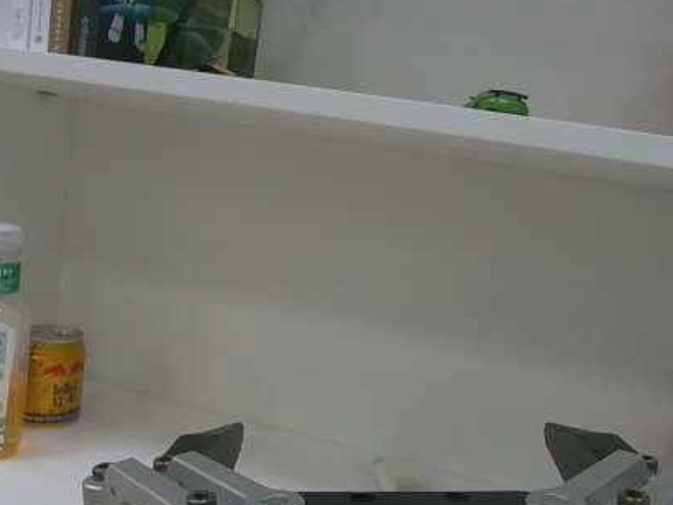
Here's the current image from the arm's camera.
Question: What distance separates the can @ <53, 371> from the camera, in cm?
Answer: 62.8 centimetres.

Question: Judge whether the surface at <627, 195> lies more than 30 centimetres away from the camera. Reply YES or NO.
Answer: YES

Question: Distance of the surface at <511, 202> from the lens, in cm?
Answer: I'd estimate 63.2 centimetres.

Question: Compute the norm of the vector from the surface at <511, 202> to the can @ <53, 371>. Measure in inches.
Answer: Estimated: 18.7 inches.

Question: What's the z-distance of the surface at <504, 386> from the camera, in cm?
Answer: 64.7 centimetres from the camera.

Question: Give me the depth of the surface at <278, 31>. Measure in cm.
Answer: The camera is 68.9 centimetres from the surface at <278, 31>.

